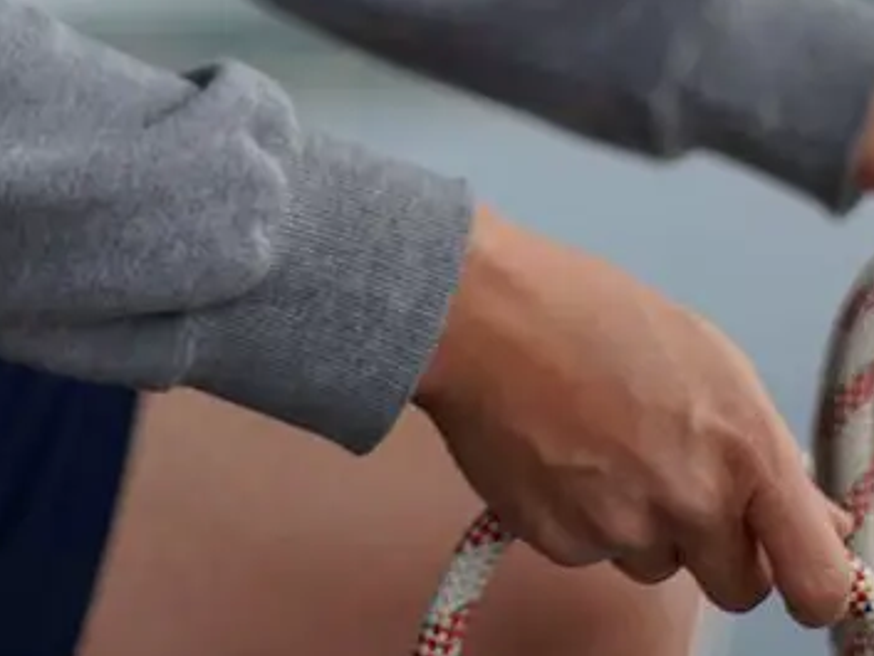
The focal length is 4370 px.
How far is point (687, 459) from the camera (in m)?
1.41
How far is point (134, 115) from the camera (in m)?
1.43
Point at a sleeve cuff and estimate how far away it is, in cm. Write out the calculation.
Pixel: (342, 298)
Endpoints: (273, 414), (417, 167)
Apparent size = sqrt((417 - 273)^2 + (414 - 167)^2) = 286 px
Physical size ≈ 9.5 cm
Depth = focal length * physical size / apparent size = 4370 * 9.5 / 286 = 145.2 cm
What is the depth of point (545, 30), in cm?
184.6
